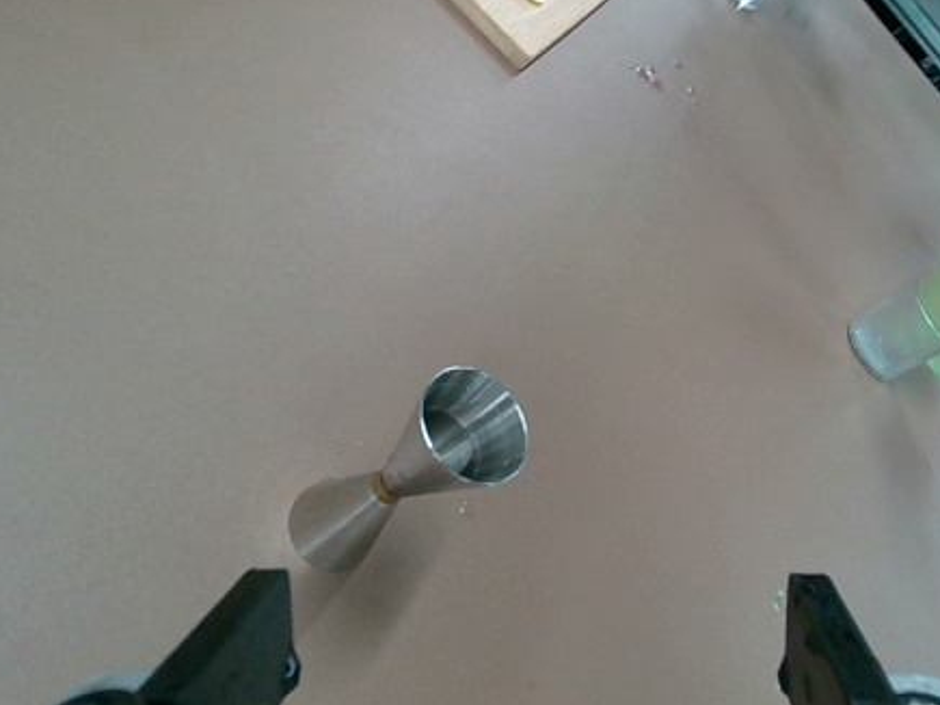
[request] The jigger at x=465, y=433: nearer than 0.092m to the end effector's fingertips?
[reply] no
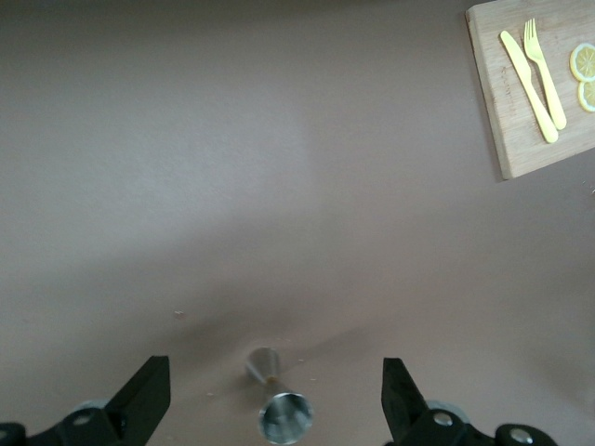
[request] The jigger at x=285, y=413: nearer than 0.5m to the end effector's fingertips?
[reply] yes
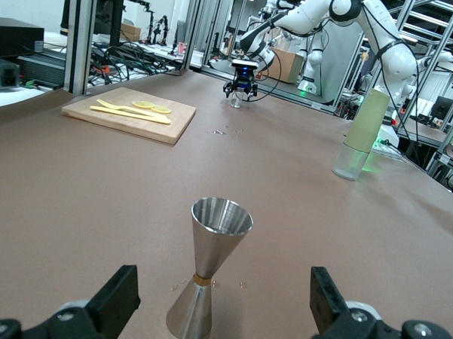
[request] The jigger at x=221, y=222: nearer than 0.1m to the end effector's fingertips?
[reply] yes
